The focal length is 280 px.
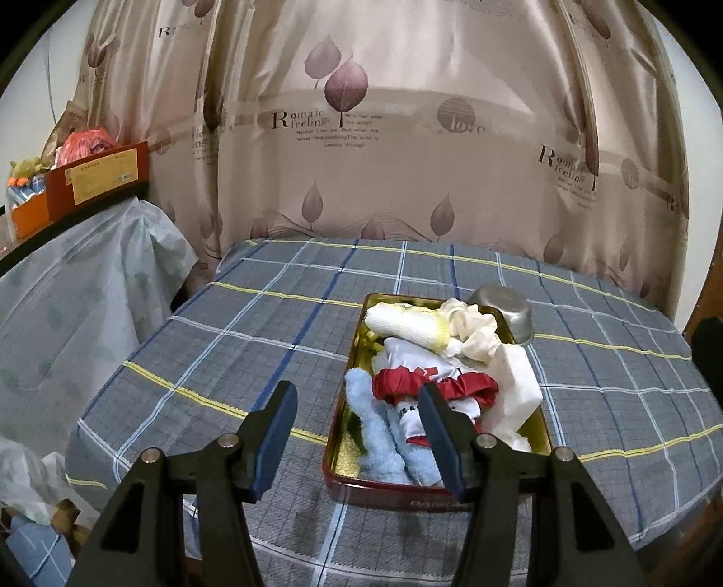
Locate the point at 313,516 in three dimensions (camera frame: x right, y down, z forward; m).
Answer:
(-0.032, 0.154, 0.165)

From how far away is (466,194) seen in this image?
520mm

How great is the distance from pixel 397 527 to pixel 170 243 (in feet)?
2.86

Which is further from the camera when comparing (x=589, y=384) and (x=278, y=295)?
(x=278, y=295)

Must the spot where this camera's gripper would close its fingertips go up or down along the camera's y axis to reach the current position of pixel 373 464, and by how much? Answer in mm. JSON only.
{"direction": "down", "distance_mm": 69}

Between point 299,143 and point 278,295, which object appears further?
point 299,143

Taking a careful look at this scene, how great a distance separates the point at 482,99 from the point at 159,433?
2.418 ft

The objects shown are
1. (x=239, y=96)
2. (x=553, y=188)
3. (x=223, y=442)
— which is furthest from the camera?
(x=553, y=188)

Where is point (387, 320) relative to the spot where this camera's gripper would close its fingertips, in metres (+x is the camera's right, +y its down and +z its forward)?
(0.026, -0.027, 0.101)

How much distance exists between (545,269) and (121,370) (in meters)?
0.80

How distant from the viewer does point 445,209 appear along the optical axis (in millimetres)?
549

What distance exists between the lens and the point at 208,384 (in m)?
0.27

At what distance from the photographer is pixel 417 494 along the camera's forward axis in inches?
5.92

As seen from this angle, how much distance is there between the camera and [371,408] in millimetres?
194

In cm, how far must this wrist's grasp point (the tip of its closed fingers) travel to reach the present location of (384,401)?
7.5

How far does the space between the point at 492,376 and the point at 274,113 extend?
0.64m

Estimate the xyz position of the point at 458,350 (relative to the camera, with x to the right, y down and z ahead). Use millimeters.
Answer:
(106, 40, 271)

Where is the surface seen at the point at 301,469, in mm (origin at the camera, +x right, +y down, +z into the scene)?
(-46, 131, 200)

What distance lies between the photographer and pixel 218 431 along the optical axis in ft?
0.72

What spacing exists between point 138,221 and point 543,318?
3.299 feet

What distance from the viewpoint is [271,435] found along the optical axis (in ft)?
0.26

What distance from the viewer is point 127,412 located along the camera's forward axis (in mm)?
213

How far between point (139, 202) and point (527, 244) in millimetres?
1052

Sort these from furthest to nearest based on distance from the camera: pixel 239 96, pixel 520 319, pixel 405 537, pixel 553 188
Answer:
pixel 553 188, pixel 239 96, pixel 520 319, pixel 405 537

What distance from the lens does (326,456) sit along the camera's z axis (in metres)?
0.17

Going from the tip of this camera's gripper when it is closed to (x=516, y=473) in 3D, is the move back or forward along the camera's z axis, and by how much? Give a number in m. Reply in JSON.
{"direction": "back", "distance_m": 0.073}
